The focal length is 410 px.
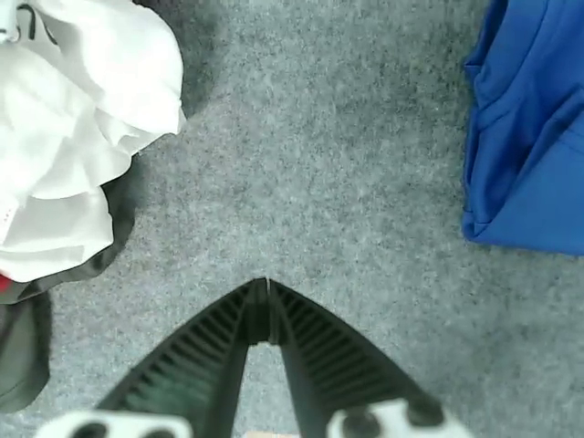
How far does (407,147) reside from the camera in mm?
224

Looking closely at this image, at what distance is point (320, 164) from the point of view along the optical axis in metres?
0.227

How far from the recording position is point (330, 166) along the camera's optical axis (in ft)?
0.746

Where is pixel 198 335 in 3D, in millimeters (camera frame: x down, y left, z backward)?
(28, 23, -102)

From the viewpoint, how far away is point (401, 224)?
233mm

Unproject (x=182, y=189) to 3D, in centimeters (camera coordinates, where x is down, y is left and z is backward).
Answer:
(-1.7, 6.1, -23.2)

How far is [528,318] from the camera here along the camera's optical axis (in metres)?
0.244

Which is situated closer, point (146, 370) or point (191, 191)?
point (146, 370)

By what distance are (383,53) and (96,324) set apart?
227 mm

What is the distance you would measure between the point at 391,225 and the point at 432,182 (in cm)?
3.2

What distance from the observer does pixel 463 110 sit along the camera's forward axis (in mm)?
218

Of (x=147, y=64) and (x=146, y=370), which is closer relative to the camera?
(x=146, y=370)

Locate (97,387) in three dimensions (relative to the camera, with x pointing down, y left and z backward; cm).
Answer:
(10.6, 12.3, -26.2)

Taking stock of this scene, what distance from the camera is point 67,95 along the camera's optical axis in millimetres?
155

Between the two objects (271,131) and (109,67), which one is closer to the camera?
(109,67)

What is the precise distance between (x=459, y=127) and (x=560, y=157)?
0.163 feet

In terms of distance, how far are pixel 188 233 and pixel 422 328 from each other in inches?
5.88

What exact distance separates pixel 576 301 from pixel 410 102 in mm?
153

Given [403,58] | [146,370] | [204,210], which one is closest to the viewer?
[146,370]

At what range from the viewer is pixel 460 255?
237 millimetres

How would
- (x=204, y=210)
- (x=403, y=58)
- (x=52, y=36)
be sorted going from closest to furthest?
(x=52, y=36) < (x=403, y=58) < (x=204, y=210)

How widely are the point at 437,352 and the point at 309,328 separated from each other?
17.2 centimetres

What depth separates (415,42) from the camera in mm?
212
